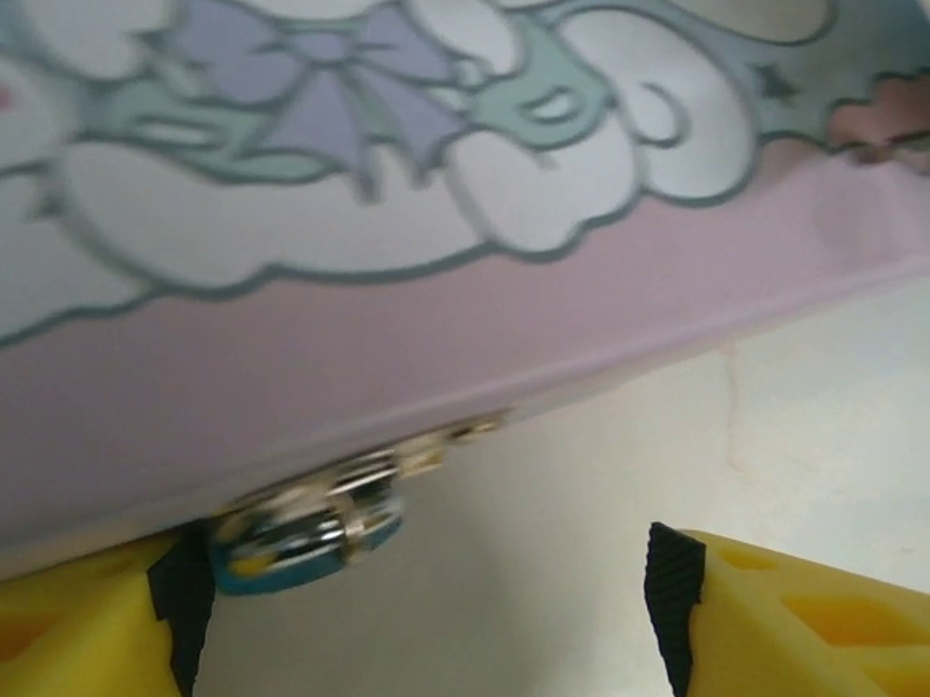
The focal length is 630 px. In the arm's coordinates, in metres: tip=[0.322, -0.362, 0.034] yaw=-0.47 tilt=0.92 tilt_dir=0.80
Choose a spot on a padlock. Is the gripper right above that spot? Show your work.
Padlock: pixel (307, 529)
Where the gripper would land: (394, 569)
Gap right in the picture ≈ -0.018 m
Gap up in the picture ≈ 0.004 m
Picture right, in the arm's axes = (cos(yaw), sin(yaw)) = (cos(-0.47), sin(-0.47)) = (0.892, -0.453)
Picture up, in the arm's axes = (-sin(yaw), cos(yaw)) = (0.453, 0.892)
Move = gap right × picture right + gap up × picture up = -0.018 × (0.892, -0.453) + 0.004 × (0.453, 0.892) = (-0.014, 0.012) m
New position = tip + move = (0.322, -0.362) + (-0.014, 0.012) = (0.308, -0.350) m
Length of the move = √((-0.014)² + 0.012²) = 0.018 m
Lined up (within 0.02 m)? 0.018 < 0.02, so yes
